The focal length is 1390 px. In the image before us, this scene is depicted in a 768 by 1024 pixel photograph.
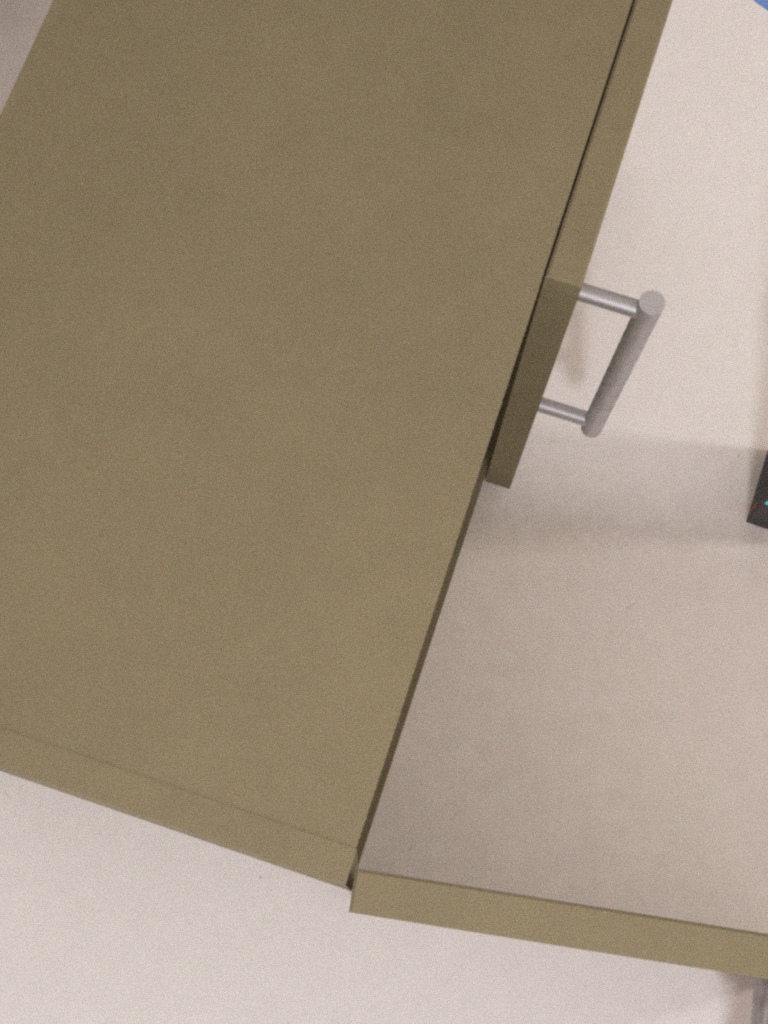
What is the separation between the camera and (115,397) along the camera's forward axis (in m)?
0.497

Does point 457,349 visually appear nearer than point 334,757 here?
No

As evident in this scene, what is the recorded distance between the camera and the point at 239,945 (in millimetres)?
698

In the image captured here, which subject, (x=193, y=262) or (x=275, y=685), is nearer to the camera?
(x=275, y=685)

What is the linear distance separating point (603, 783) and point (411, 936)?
12.6cm

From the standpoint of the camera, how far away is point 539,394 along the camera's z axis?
0.621 metres

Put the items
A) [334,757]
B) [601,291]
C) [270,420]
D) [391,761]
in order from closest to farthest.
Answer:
[334,757] < [270,420] < [601,291] < [391,761]

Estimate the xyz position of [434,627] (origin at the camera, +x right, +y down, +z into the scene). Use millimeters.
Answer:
(27, 61, 732)

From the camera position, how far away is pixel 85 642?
1.552 ft

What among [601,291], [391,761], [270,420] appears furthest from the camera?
[391,761]

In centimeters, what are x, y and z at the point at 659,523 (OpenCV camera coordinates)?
(15.1, 0.6, 76.1)

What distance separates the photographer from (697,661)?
0.741m

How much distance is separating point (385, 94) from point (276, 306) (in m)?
0.097

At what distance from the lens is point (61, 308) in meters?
0.506

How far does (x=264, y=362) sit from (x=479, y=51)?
152mm

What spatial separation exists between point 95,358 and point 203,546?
8.1cm

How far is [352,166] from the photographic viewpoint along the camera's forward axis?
523 mm

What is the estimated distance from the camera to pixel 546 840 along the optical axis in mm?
714

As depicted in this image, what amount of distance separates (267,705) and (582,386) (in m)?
0.374

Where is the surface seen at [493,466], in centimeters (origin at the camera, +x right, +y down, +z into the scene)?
(5.8, -2.4, 73.5)

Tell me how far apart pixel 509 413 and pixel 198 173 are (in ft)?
0.663

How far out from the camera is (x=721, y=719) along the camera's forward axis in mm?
733

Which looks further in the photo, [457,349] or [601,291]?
[601,291]
